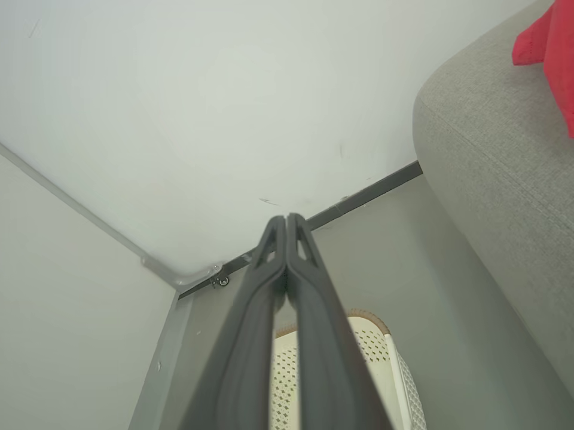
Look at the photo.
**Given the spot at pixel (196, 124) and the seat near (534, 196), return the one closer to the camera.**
The seat near (534, 196)

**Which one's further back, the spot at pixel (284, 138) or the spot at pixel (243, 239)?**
The spot at pixel (243, 239)

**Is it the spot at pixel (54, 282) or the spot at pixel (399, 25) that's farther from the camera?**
The spot at pixel (54, 282)

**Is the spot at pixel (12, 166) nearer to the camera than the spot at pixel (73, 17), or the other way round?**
The spot at pixel (73, 17)

